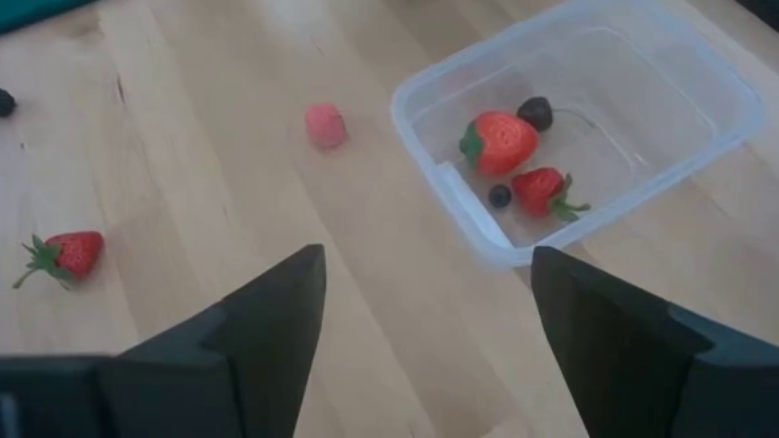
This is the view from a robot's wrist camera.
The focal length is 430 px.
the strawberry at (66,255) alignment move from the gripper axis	Left 9.3 in, down 3.3 in.
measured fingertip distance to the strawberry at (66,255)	11.8 in.
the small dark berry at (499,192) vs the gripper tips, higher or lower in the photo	Higher.
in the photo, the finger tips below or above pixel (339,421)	Above.
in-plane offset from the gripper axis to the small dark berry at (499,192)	Right 2.4 in, down 1.9 in.
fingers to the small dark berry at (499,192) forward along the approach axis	7.4 in.
